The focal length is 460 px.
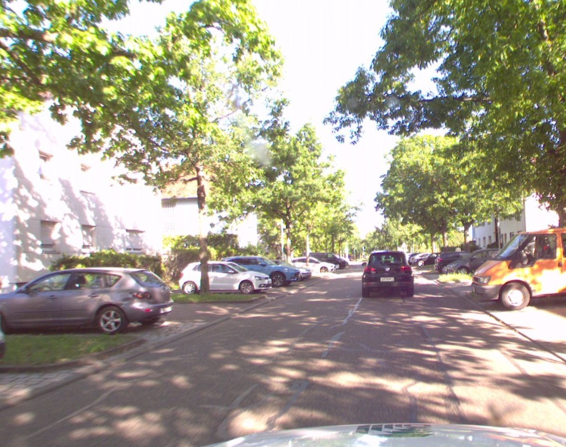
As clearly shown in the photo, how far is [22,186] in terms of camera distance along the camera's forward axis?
1997 centimetres

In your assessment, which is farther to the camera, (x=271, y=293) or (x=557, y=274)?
(x=271, y=293)

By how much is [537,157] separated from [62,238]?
62.6 feet

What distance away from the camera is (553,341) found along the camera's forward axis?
673 centimetres

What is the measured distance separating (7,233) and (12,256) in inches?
32.9

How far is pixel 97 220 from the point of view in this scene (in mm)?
24348

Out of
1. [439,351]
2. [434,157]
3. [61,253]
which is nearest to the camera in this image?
[439,351]

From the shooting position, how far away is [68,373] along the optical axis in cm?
756

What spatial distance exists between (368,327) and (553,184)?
797 cm

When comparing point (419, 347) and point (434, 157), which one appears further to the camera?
point (434, 157)

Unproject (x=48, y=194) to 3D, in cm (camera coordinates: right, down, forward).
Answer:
(-902, -107, 2122)

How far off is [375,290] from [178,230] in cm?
2883

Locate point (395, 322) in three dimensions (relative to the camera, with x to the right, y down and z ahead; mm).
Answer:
(2482, 2137, 9638)

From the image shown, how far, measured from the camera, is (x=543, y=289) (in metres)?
10.4

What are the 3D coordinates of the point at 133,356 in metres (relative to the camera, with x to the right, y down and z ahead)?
(-2.49, 2.31, 8.73)

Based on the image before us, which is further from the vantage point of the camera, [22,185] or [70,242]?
[70,242]

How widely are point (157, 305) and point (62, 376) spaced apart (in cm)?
394

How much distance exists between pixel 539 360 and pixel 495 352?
69 cm

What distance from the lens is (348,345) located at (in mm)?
7525

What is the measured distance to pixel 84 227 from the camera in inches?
934

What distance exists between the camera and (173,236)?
35.8m

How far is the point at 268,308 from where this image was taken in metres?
14.8

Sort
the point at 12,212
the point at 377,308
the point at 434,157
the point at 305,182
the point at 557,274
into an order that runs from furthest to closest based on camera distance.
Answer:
the point at 434,157
the point at 305,182
the point at 12,212
the point at 377,308
the point at 557,274
